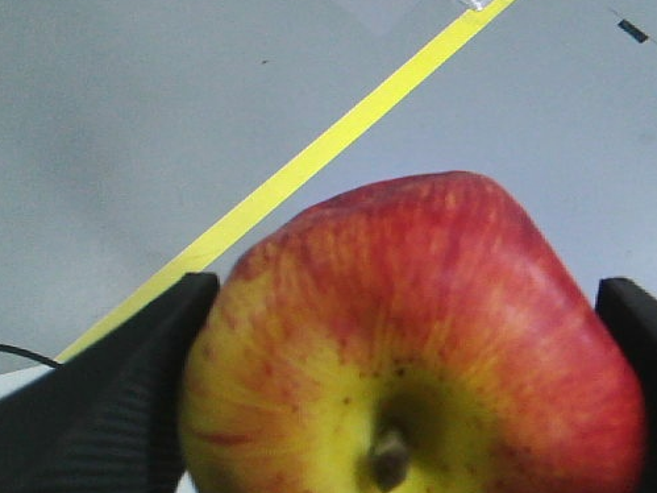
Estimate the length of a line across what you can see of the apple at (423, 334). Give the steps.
Actual size: about 6.1 cm
Edge pixels: (199, 334), (607, 334)
Apparent size = 607 - 199 = 408 px
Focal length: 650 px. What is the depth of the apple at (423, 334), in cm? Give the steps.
Distance from the camera = focal length * actual size / apparent size = 650 * 6.1 / 408 = 9.7 cm
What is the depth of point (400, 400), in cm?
9.5
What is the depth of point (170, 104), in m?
1.288
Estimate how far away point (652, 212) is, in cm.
114.7
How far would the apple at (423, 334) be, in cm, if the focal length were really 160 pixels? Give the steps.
Distance from the camera = focal length * actual size / apparent size = 160 * 6.1 / 408 = 2.4 cm
